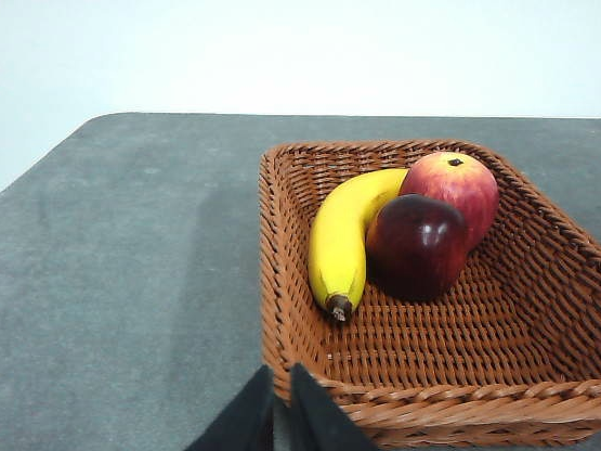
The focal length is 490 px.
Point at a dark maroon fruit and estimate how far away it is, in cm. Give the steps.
Pixel: (417, 244)
Edges: (417, 194), (417, 299)
Size in pixels = 299 − 194 = 105 px
True size ≈ 6.7 cm
Distance = focal length × true size ÷ size in pixels = 490 × 6.7 ÷ 105 = 31.3 cm
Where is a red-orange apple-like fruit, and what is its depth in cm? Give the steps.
Pixel: (458, 188)
Edges: (419, 160), (491, 222)
Size in pixels = √((491 − 419)² + (222 − 160)²) = 95 px
True size ≈ 6.6 cm
Distance = focal length × true size ÷ size in pixels = 490 × 6.6 ÷ 95 = 34.0 cm
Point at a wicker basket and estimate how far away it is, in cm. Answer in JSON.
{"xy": [436, 396], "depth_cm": 19.1}
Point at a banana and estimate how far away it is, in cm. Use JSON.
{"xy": [344, 240], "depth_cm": 31.5}
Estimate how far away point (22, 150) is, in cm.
74.2
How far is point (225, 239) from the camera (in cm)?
41.5
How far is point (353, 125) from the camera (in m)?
0.681
